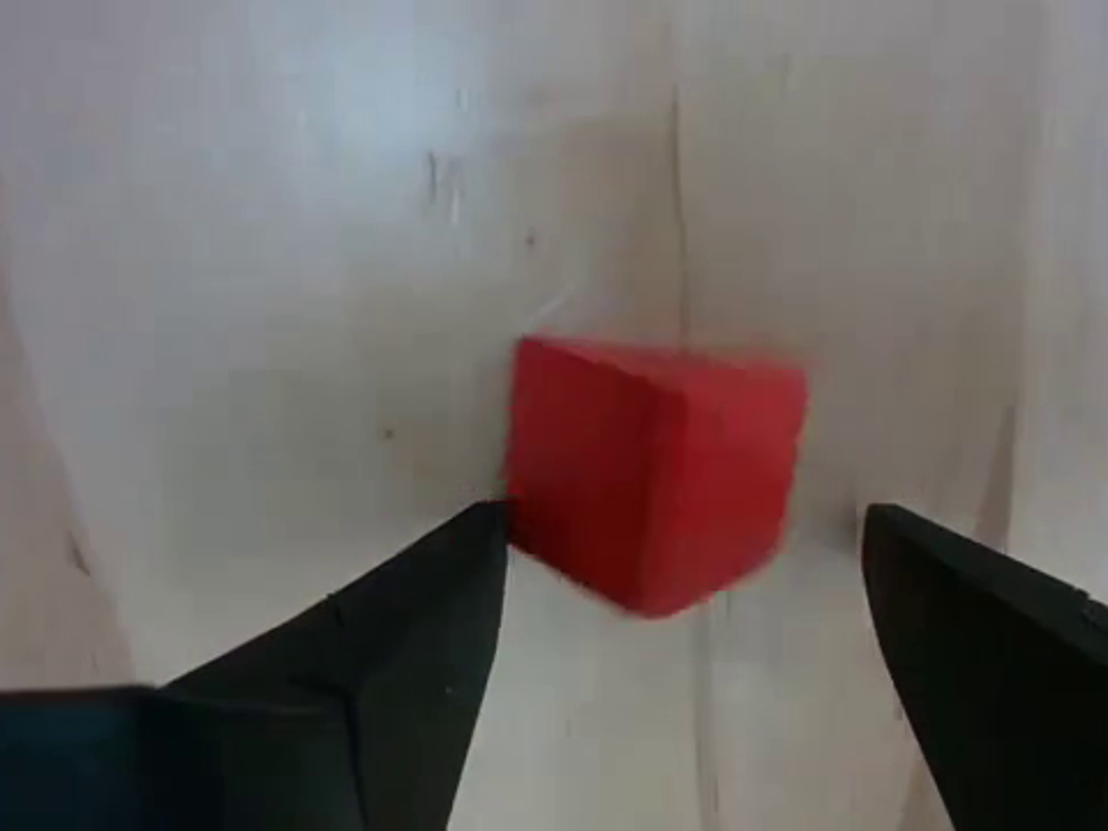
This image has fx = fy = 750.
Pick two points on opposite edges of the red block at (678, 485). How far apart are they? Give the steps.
True span: about 3.9 cm
Opposite edges: (510, 466), (785, 498)
Span in the image = sqrt((785 - 510)^2 + (498 - 466)^2) = 277 px
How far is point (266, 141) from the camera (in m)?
0.10
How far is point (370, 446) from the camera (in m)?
0.11
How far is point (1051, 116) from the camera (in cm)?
9.9
